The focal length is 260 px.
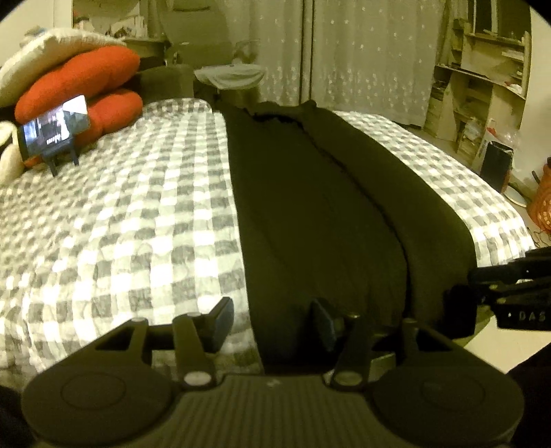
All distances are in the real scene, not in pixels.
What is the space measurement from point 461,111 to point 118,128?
248.2cm

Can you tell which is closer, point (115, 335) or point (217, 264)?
point (115, 335)

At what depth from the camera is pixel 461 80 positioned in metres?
1.477

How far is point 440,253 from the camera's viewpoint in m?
0.191

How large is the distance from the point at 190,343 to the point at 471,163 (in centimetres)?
215.4

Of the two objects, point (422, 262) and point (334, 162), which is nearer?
point (422, 262)

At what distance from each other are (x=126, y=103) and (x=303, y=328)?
25.62 inches

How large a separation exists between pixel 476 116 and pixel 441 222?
2247 mm

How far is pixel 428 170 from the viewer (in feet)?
0.999

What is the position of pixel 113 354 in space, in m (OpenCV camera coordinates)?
(-0.049, 0.034, 0.063)

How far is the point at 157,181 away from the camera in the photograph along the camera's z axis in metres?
0.265

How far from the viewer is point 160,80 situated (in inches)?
24.37

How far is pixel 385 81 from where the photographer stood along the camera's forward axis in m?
1.692

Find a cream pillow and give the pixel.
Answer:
(52, 52)

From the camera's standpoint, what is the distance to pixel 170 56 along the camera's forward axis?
119.6 cm

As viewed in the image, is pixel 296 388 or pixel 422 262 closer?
pixel 296 388

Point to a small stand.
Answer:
(53, 150)

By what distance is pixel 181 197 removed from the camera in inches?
9.43

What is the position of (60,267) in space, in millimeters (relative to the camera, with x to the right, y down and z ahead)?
(-184, 21, 167)
